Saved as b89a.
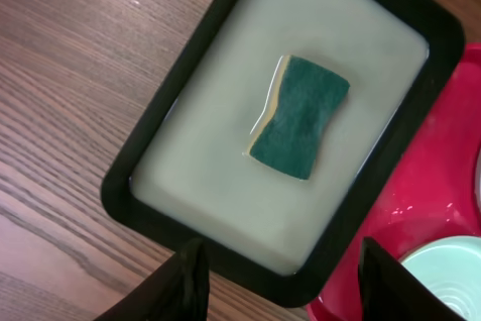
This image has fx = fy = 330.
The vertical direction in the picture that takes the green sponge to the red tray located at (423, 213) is down.
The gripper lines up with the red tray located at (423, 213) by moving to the right.
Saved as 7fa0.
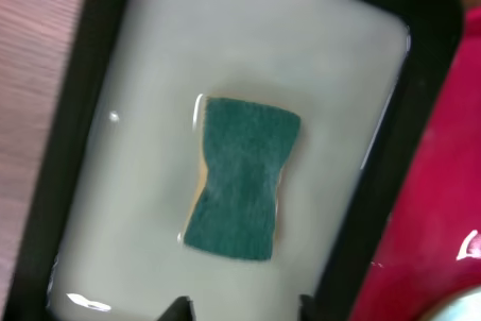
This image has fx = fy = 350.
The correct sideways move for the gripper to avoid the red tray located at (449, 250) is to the left.
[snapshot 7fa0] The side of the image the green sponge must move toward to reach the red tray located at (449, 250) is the right.
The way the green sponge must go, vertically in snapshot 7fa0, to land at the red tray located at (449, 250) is down.
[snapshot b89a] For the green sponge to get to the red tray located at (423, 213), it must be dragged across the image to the right.
